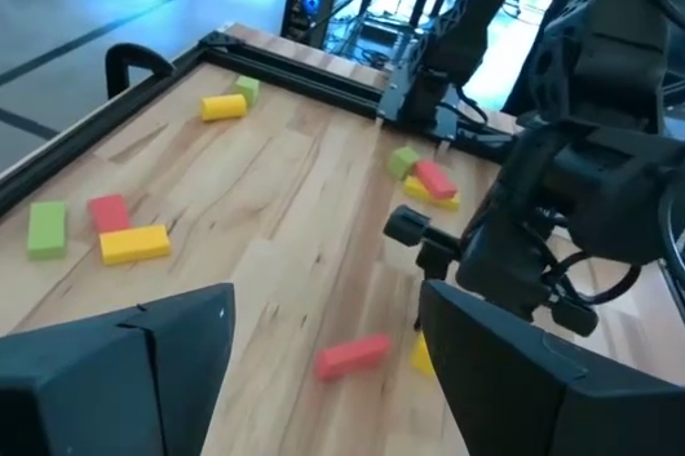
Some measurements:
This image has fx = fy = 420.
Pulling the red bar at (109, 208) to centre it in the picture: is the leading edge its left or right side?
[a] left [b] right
b
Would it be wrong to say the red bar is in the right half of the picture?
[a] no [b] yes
b
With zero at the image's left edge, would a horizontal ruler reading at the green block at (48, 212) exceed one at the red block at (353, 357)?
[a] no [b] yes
a
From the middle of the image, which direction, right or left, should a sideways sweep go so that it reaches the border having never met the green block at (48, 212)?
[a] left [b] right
b
